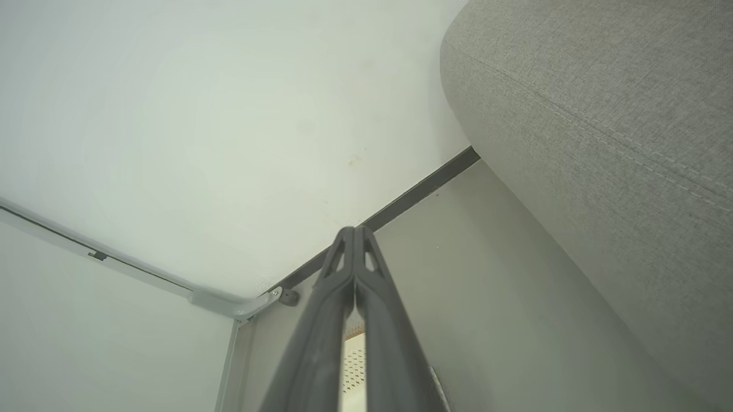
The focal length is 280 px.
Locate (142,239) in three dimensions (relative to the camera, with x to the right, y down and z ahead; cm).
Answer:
(-60.3, 3.5, 72.9)

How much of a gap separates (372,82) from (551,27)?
1.166 feet

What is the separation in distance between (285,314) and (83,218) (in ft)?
1.907

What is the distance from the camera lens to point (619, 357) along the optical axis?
0.351m

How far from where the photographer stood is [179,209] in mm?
680

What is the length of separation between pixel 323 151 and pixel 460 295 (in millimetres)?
419

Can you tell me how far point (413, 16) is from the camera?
465 millimetres

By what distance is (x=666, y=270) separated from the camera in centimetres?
16.3

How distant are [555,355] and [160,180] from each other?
832 mm

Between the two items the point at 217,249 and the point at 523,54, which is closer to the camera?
the point at 523,54

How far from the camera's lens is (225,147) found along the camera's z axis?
587mm

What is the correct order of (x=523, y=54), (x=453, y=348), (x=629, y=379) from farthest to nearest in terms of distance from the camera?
(x=453, y=348) > (x=629, y=379) > (x=523, y=54)

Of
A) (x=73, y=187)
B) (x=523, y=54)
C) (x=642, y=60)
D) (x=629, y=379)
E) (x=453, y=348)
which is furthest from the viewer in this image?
(x=73, y=187)

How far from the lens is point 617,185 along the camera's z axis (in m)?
0.177

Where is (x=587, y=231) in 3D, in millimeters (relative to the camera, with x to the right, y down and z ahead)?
(192, 4, 239)

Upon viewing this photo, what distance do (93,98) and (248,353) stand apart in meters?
0.762

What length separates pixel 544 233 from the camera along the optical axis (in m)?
0.495

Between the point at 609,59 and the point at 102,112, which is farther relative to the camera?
the point at 102,112

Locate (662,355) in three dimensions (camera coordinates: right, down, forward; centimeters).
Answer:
(25.1, 11.0, 22.1)

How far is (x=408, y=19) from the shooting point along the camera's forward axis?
46.7 cm

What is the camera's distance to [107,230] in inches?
27.33

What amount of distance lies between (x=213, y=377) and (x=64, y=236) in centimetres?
52.4

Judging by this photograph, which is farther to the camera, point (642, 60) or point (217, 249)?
point (217, 249)
